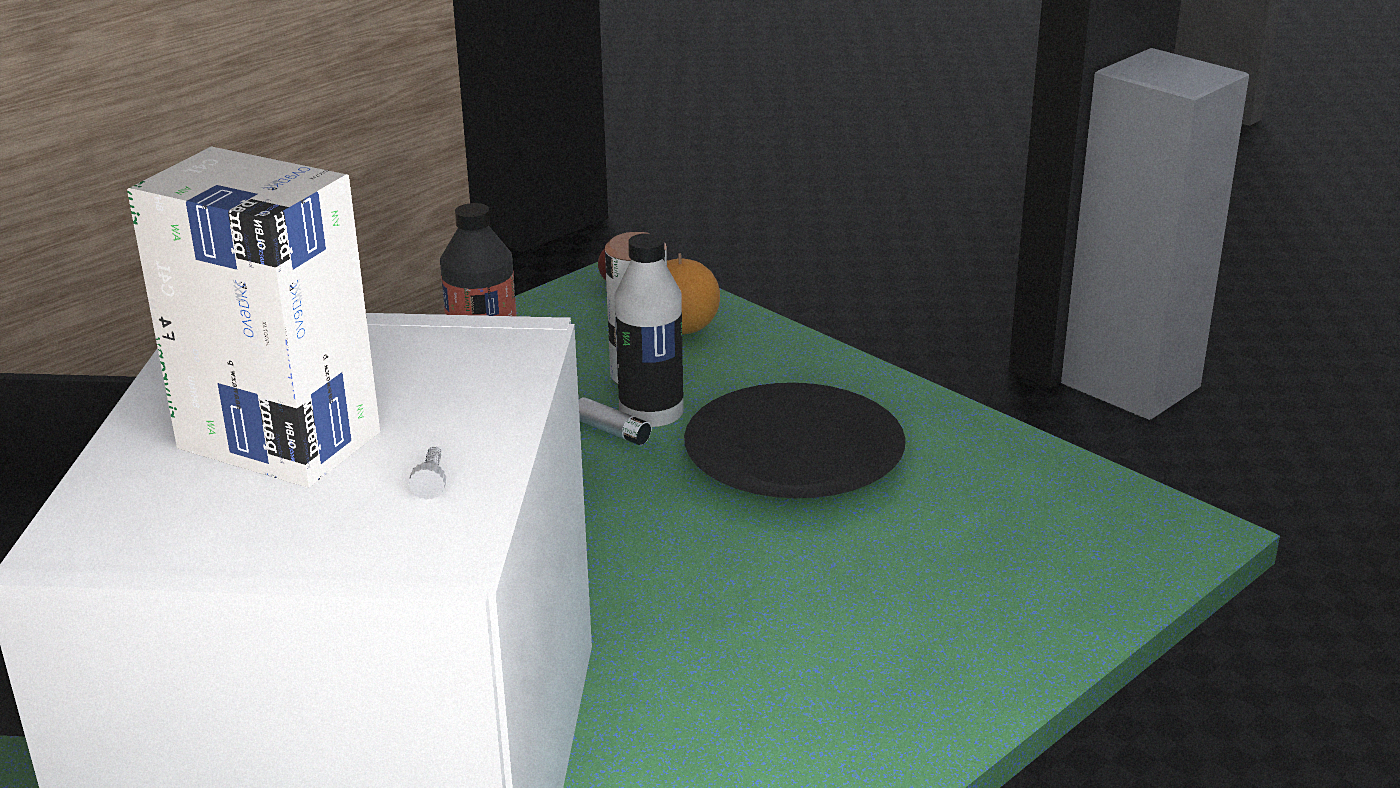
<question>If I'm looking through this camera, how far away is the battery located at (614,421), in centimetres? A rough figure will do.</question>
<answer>144</answer>
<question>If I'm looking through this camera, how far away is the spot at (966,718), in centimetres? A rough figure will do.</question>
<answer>114</answer>
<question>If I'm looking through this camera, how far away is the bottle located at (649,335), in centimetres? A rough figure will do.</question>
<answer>142</answer>
